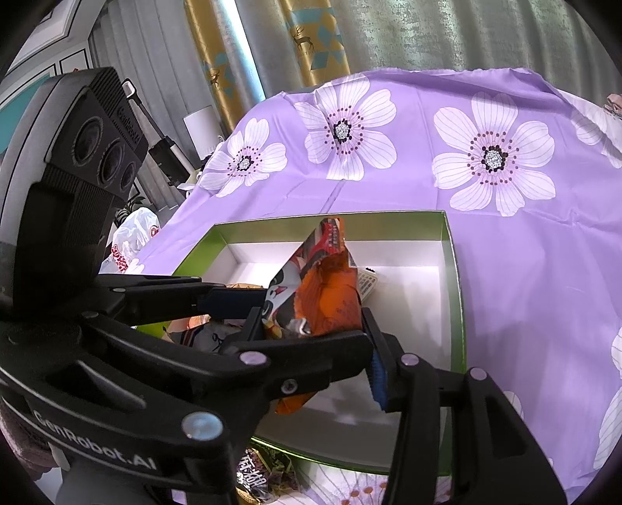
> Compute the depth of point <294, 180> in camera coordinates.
Around 49.9 centimeters
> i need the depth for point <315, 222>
Around 23.8 centimeters
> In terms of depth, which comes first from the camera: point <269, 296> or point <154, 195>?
Point <269, 296>
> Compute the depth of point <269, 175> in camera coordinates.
Around 54.4 centimeters
